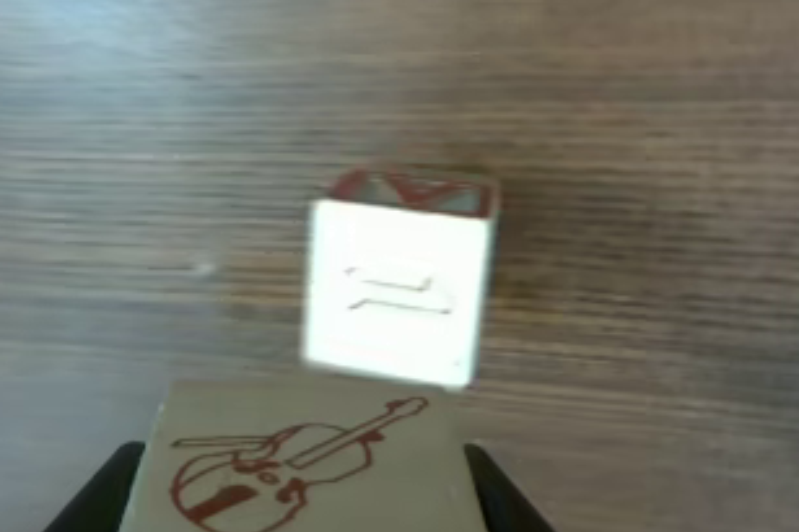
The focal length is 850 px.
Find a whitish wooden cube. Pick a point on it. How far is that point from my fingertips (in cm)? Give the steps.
Where the fingertips would meet: at (303, 486), depth ~ 9.5 cm
Whitish wooden cube: at (304, 530), depth ~ 7.4 cm
Forward = object depth - fingertip depth = 7.4 - 9.5 = -2.1 cm
Right of the fingertips ~ 0.0 cm
Down from the fingertips ~ -0.4 cm
Total distance = sqrt(forward**2 + right**2 + down**2) = sqrt((-2.1)**2 + 0.0**2 + (-0.4)**2) = 2.1 cm
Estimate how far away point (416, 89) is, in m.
0.196
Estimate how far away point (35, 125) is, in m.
0.225
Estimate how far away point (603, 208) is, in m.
0.190
